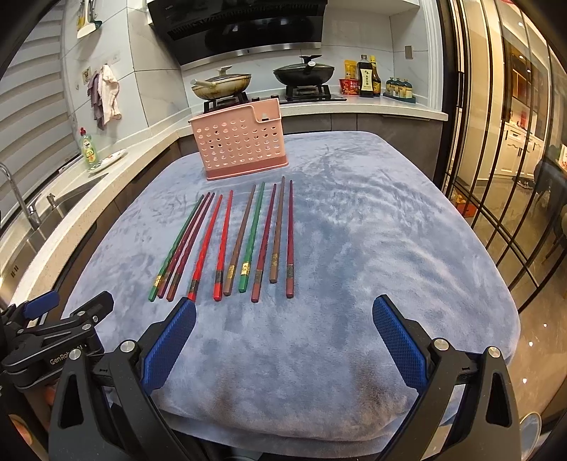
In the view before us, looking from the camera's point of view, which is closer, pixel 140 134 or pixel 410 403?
pixel 410 403

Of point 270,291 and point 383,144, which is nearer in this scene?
point 270,291

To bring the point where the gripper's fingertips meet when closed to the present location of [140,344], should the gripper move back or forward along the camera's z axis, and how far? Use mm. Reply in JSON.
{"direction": "back", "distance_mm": 62}

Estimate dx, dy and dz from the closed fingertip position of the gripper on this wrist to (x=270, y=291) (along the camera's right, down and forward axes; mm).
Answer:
(-17, 18, 94)

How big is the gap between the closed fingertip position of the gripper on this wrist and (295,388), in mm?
85

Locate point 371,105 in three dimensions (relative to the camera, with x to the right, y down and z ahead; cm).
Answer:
(37.2, -57.0, 76.2)

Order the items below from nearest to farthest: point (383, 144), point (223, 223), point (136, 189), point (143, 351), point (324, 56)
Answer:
point (143, 351) < point (223, 223) < point (383, 144) < point (136, 189) < point (324, 56)

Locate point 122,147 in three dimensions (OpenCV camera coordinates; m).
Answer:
(-0.792, -0.442, 0.782)

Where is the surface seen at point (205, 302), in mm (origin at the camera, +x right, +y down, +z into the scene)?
(-87, 69, 221)

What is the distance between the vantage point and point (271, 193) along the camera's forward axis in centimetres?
36.8

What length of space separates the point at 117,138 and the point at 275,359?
3.807 feet

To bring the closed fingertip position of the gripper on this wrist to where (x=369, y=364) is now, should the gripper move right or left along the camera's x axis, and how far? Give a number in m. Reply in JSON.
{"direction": "right", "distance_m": 0.068}

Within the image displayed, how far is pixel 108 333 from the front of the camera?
0.624 feet

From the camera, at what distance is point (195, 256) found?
27.9cm

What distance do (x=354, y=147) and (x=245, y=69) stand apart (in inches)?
43.03

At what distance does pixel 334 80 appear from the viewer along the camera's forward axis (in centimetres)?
113.9

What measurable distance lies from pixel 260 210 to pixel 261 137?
0.170 metres

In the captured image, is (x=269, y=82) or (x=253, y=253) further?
(x=269, y=82)

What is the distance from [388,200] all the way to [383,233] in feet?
0.269

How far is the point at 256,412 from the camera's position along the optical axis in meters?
0.132

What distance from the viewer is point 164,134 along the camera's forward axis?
0.773 meters

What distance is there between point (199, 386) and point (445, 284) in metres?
0.265

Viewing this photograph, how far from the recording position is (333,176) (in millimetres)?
382

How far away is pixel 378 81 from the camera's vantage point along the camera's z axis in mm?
967

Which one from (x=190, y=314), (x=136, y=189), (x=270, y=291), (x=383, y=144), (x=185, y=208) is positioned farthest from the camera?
(x=136, y=189)

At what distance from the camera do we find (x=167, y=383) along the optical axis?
151mm

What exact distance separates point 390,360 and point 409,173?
357 millimetres
